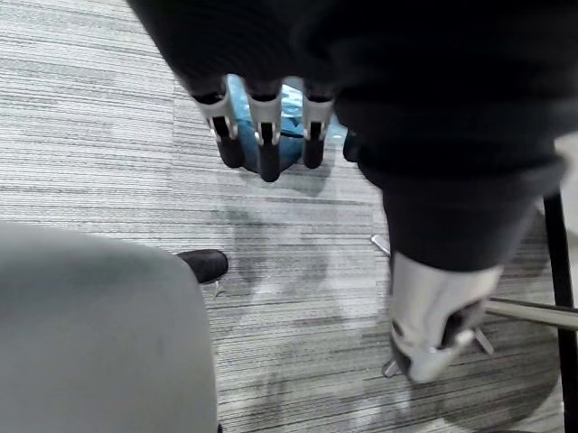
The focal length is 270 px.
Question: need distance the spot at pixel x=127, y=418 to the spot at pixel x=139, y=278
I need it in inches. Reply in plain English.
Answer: Approximately 2.1 inches.

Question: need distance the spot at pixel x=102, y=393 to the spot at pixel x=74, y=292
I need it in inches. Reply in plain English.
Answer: Approximately 1.4 inches.

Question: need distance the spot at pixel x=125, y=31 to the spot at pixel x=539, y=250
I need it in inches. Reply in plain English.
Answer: Approximately 48.6 inches.

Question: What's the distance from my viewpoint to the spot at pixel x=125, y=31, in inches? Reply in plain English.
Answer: The spot at pixel x=125, y=31 sits about 22.4 inches away.

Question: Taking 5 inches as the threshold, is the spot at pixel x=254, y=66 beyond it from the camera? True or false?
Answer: false

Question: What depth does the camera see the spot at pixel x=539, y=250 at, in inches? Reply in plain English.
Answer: Its depth is about 33.3 inches.

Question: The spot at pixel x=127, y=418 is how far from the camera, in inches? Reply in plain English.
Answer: The camera is 4.0 inches from the spot at pixel x=127, y=418.

